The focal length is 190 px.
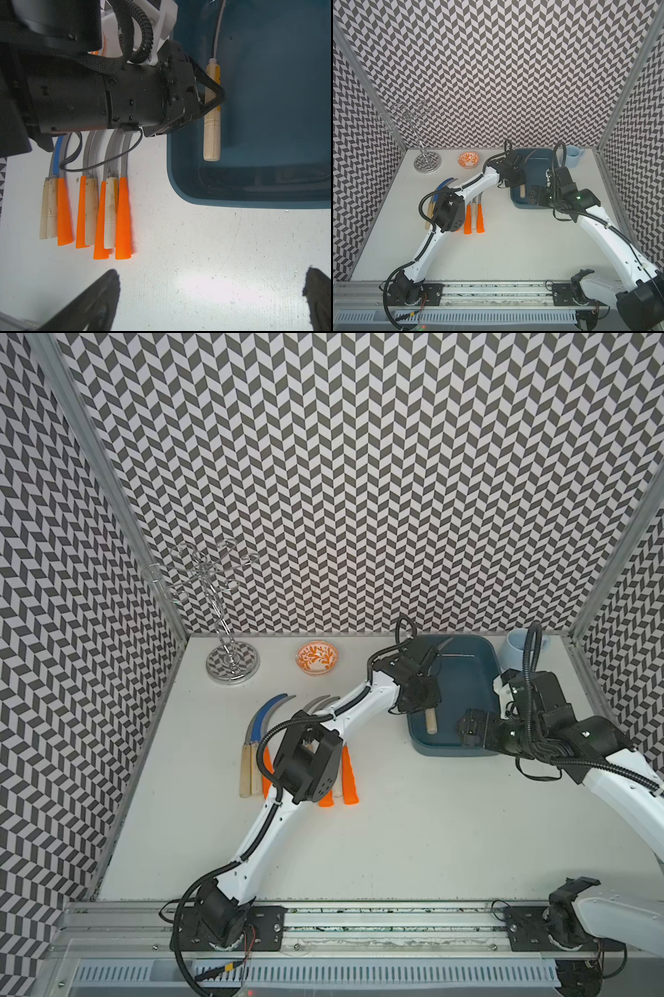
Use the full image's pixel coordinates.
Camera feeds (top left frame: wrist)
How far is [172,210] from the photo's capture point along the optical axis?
0.330 meters

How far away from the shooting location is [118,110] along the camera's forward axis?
173mm

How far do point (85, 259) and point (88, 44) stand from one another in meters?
0.408

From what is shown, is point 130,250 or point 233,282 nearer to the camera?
point 233,282

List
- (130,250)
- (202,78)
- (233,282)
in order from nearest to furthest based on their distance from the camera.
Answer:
(202,78)
(233,282)
(130,250)

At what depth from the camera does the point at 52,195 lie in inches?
18.76

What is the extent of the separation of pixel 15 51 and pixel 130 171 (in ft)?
0.873

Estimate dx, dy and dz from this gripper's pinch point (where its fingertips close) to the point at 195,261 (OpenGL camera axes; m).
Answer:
(0.031, -0.094, -0.206)

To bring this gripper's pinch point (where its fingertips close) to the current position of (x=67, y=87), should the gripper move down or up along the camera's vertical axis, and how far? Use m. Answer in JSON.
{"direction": "up", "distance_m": 0.107}

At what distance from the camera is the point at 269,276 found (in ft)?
0.780

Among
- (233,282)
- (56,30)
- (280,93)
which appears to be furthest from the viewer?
(233,282)

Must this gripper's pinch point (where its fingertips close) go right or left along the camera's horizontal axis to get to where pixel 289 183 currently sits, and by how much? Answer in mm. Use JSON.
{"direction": "right", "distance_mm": 145}

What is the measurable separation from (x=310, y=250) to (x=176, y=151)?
0.720ft

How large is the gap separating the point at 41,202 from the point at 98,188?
208 millimetres

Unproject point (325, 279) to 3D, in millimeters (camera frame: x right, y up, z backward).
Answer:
(66, -44, -66)

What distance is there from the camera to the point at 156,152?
0.358 metres

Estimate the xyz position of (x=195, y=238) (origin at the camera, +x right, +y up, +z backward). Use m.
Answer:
(0.052, -0.114, -0.301)

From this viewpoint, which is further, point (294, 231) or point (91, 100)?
point (294, 231)

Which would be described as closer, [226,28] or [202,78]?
[202,78]

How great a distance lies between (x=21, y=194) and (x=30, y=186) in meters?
0.042

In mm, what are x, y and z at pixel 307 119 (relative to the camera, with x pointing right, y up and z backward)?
(188, 57, -220)

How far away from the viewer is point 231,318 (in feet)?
0.853

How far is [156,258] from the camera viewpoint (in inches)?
13.25

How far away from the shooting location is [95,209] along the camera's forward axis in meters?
0.413

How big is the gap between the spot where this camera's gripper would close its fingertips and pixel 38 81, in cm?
15.9

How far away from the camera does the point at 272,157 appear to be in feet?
0.784

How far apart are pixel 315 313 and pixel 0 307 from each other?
0.796 meters
